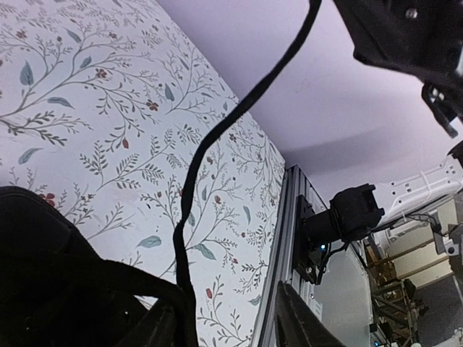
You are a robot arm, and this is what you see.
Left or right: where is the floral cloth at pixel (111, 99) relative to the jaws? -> Left.
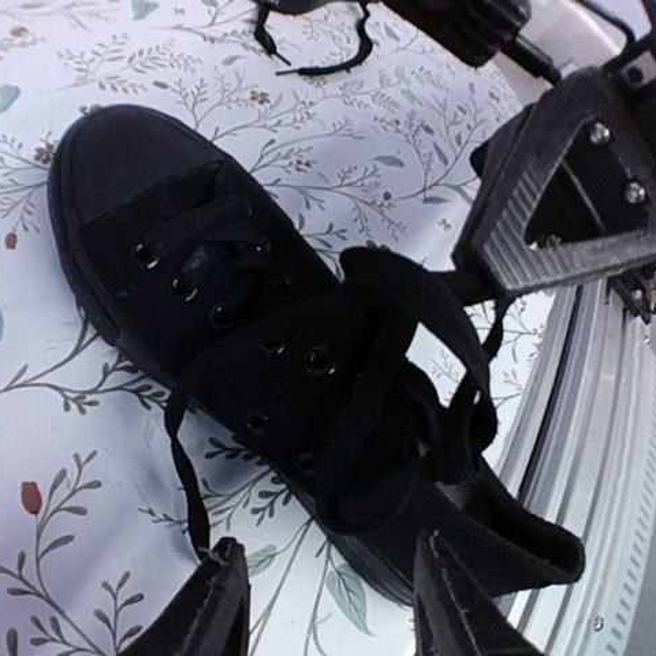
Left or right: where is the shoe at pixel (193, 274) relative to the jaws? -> Left.
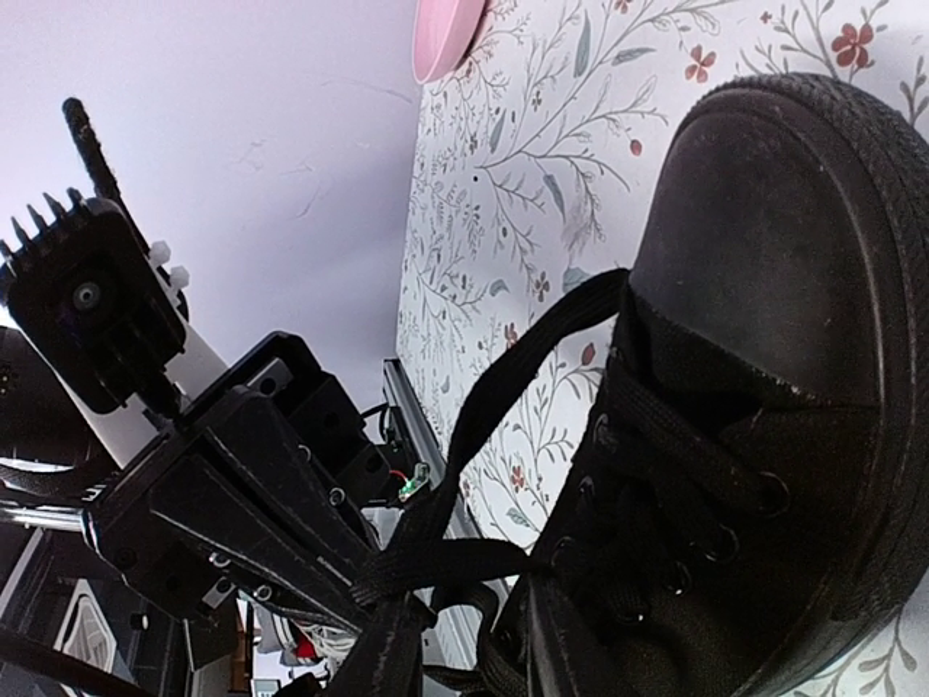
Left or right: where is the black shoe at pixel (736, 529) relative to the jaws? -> Right.
